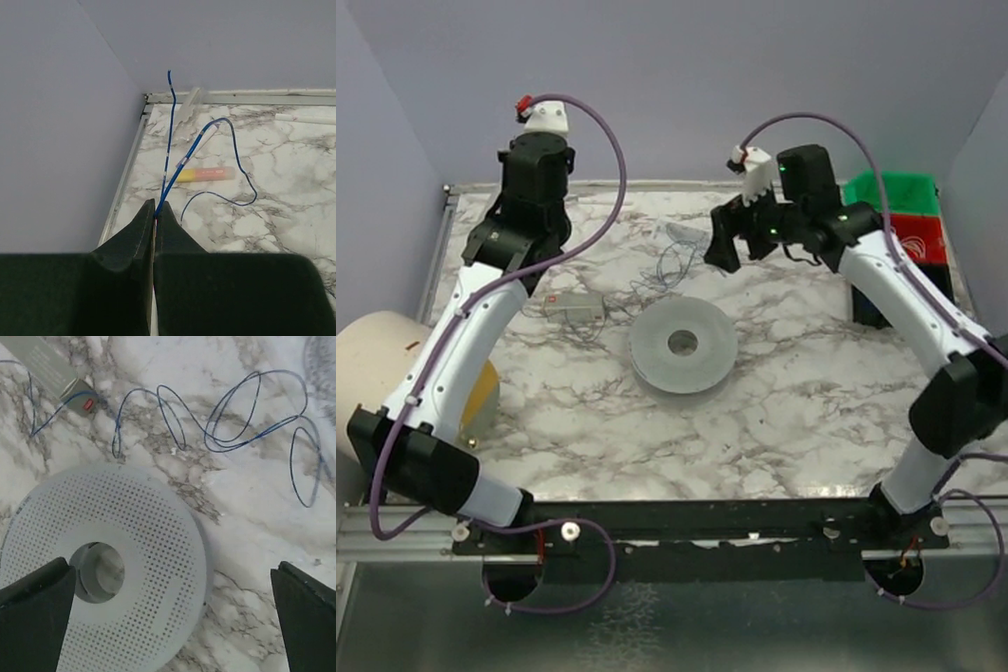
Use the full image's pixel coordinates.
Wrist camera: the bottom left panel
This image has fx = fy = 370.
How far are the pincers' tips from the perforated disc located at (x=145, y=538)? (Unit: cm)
18.0 cm.
